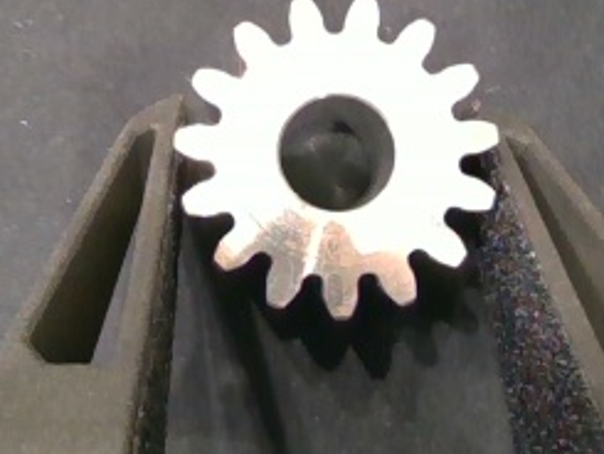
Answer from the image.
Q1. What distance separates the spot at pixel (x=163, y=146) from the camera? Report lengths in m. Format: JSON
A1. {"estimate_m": 0.11}

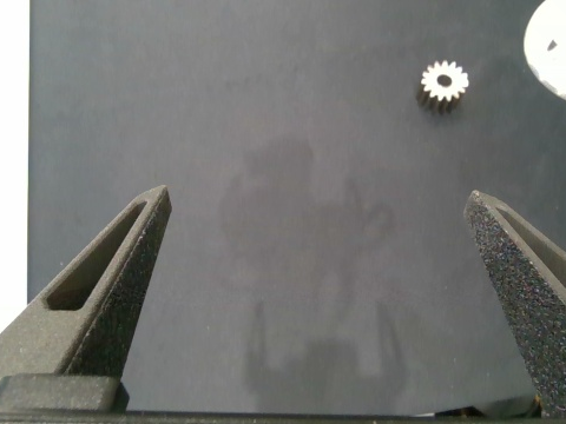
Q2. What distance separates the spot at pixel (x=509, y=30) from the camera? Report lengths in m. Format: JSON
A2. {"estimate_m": 0.40}

